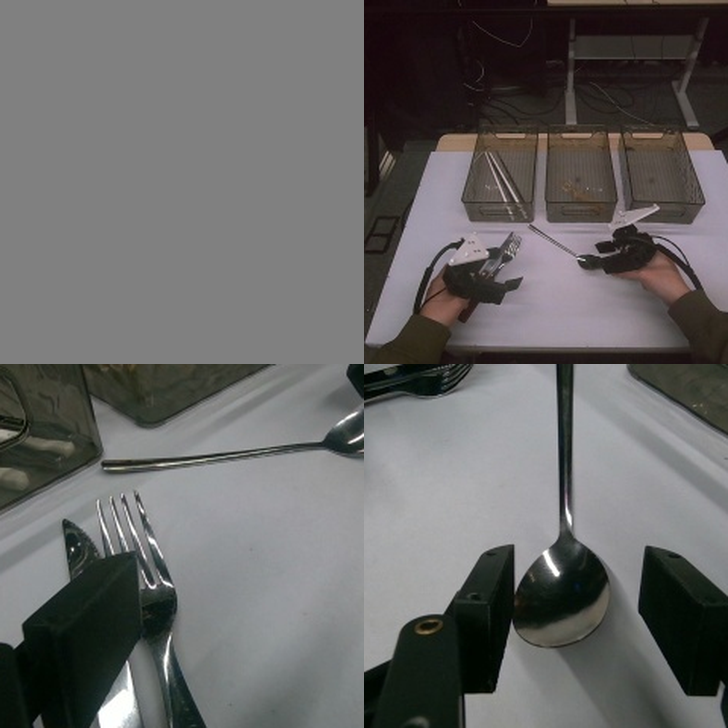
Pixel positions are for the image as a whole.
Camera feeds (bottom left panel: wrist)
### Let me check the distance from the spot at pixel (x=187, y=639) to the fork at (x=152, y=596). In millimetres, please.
24 mm.

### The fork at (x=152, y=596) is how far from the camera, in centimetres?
15.0 cm.

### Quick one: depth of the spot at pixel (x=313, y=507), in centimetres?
17.9 cm.

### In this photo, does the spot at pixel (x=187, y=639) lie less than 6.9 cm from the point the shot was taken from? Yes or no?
No.

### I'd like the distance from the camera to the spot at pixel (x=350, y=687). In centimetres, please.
12.2 cm.

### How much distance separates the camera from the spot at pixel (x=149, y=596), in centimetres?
15.0 cm.

